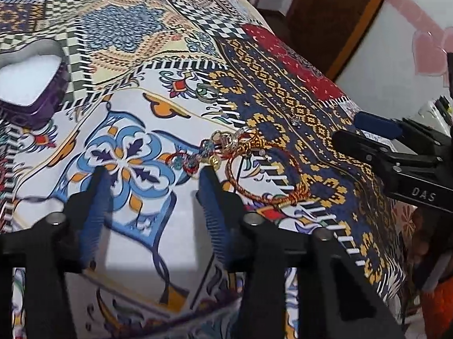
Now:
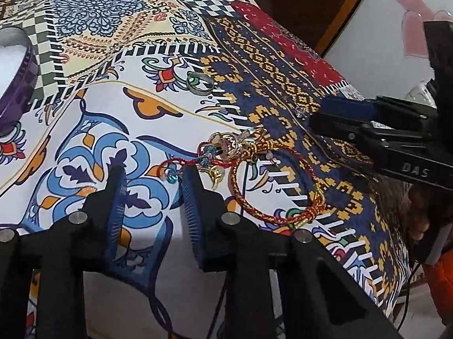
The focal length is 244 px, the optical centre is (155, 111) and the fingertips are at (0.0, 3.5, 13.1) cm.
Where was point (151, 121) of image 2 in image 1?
[164, 119]
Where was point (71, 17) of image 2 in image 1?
[98, 34]
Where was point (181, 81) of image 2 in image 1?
[191, 90]
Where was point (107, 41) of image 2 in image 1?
[130, 56]
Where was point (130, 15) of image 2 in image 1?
[150, 34]
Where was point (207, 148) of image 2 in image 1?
[208, 143]
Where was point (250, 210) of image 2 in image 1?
[241, 190]
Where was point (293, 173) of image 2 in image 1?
[282, 167]
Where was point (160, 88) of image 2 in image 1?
[173, 95]
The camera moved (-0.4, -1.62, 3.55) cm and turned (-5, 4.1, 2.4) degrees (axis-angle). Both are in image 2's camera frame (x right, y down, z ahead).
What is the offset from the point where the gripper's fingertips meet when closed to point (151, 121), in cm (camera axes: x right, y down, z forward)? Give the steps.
Match in image 1: (164, 119)
Lens distortion: small
Without the rotation = (164, 119) rotated by (5, -4.1, -2.4) degrees = (146, 98)
Disparity in y = 98 - 121 = -23 px
Pixels from centre = 98 - 111 = -13 px
Depth = (focal length * move down - pixels from centre * move ahead) / disparity = (244 * (-1.62) - (-13) * 3.55) / (-23) = (-395.28 - (-46.15)) / (-23) = -349.13 / (-23) = 15.2 cm
Right of the camera = (x - centre x) * depth / focal length = (151 - 155) * 15.2 / 244 = -0.2 cm
Down from the camera = (y - centre y) * depth / focal length = (121 - 111) * 15.2 / 244 = 0.6 cm
From the fingertips = (right, down, depth) - fingertips = (-0.2, 0.6, 15.2) - (0.0, 3.5, 13.1) = (-0.2, -2.9, 2.1) cm
Between the fingers? no
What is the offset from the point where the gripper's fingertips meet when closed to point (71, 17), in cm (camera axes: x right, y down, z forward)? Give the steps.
Match in image 1: (98, 34)
Lens distortion: too large to triangulate
Estimated depth ≈ 25.4 cm
Right of the camera ≈ -9.7 cm
Down from the camera ≈ -10.8 cm
From the fingertips = (right, down, depth) - fingertips = (-9.7, -10.8, 25.4) - (0.0, 3.5, 13.1) = (-9.7, -14.3, 12.3) cm
Between the fingers? no
